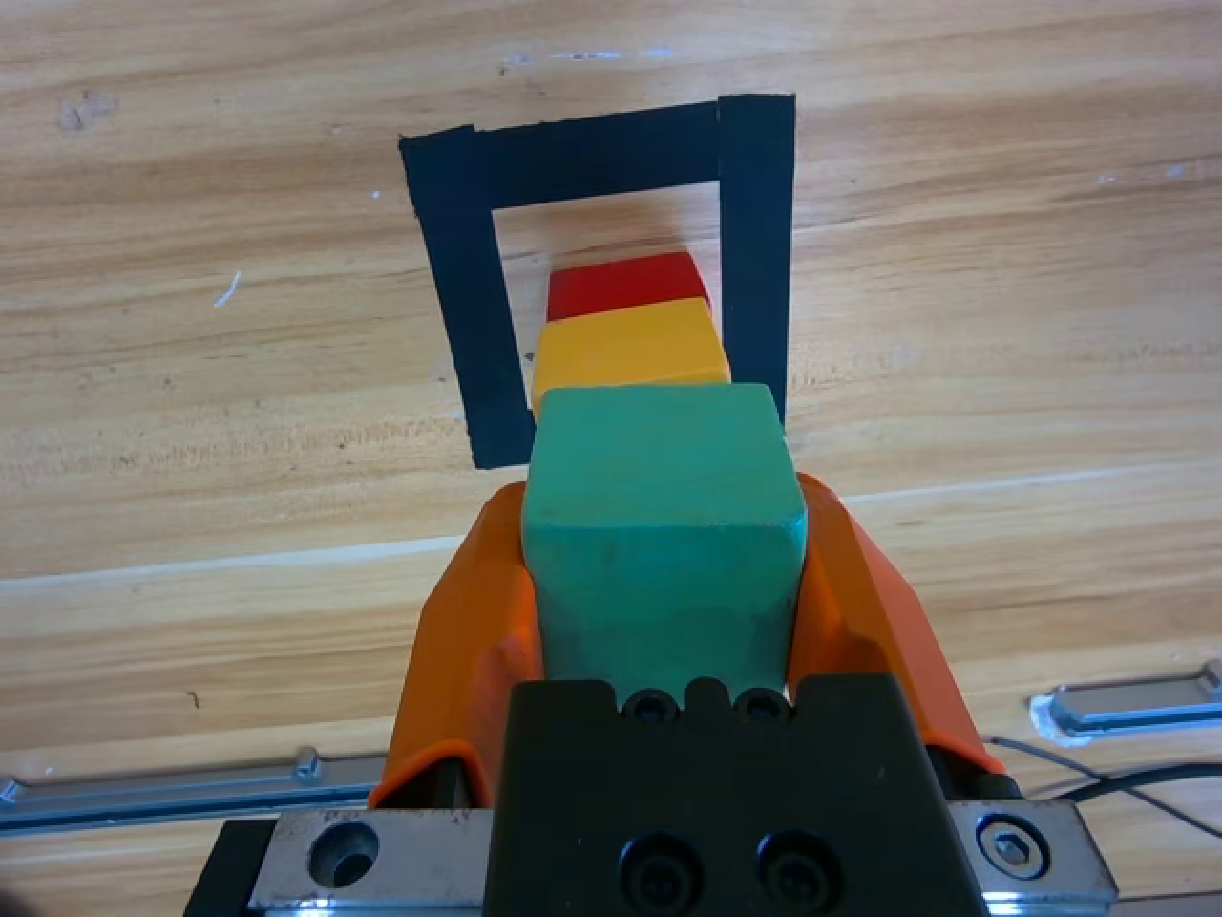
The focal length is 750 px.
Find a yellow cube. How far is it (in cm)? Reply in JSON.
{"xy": [659, 342], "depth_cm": 16.1}
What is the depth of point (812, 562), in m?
0.111
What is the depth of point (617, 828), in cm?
6.5
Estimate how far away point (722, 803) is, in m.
0.067
